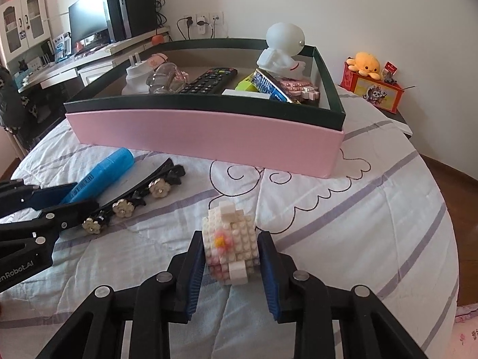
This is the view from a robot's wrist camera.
Q1. Depth estimate for the yellow plush octopus seen at (365, 64), please. I need it in centimetres.
A1. ~74.2 cm

Q2. Depth estimate for the box seen at (383, 94), please. I need it in centimetres.
A2. ~79.8 cm

Q3. Depth estimate for the brick-built toy seen at (229, 238), please. I need it in centimetres.
A3. ~9.2 cm

Q4. Depth estimate for the black hair clip seen at (158, 183), please. I need it in centimetres.
A4. ~14.5 cm

Q5. What width must the gripper clear to close on the brick-built toy seen at (229, 238) in centimetres?
A5. ~2.5 cm

